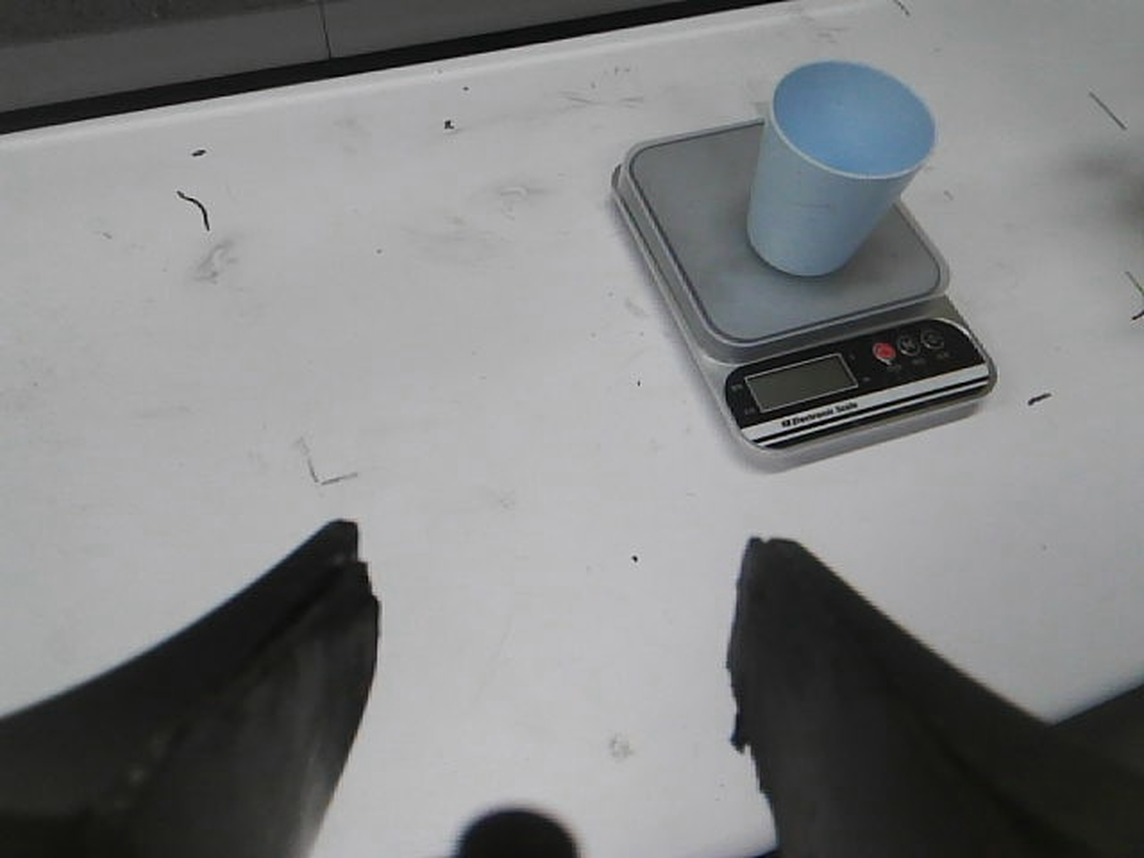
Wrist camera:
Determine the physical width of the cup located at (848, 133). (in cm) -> It's about 6.8 cm across.
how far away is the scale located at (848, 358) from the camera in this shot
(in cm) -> Approximately 44.5 cm.
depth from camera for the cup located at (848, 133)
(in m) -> 0.434 m.
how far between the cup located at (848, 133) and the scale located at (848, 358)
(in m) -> I get 0.111 m.
